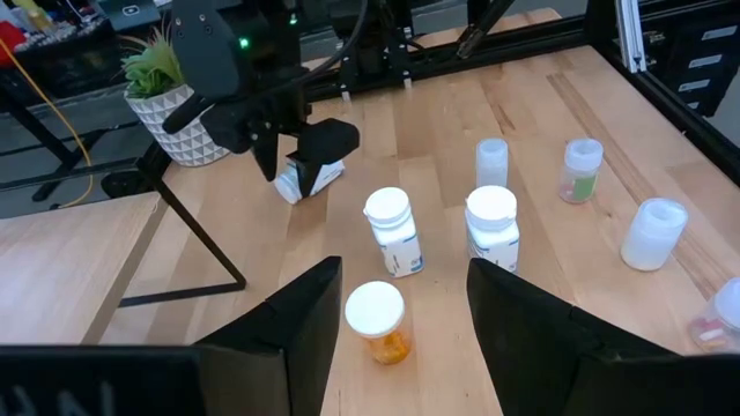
The distance between the lens and point x=30, y=111 is nine feet.
The camera depth at point x=102, y=31 is six feet.
Point x=106, y=75 appears at a camera distance of seven feet.
Comparing how far point x=511, y=314 and point x=208, y=239 are from the camera, the farther is point x=208, y=239.
By my estimate, point x=43, y=224 is one foot from the camera.
The real-world distance between point x=102, y=31 and point x=511, y=314 is approximately eight feet.
Point x=61, y=148 lies at roughly nine feet from the camera.
In the real scene, point x=208, y=239 and point x=61, y=148 are separated by ten feet, point to point.
